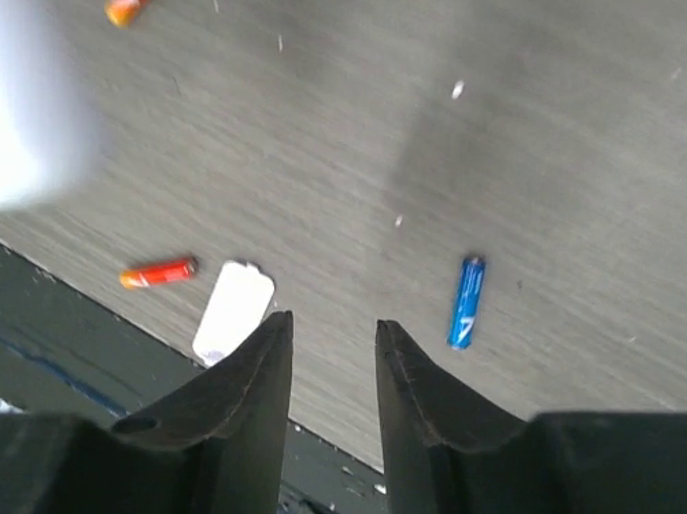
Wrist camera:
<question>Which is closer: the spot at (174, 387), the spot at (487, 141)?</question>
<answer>the spot at (487, 141)</answer>
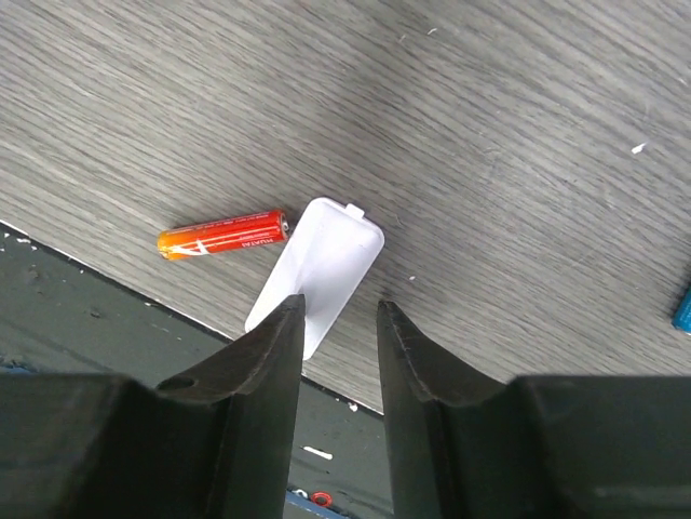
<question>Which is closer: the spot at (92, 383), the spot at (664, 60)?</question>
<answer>the spot at (92, 383)</answer>
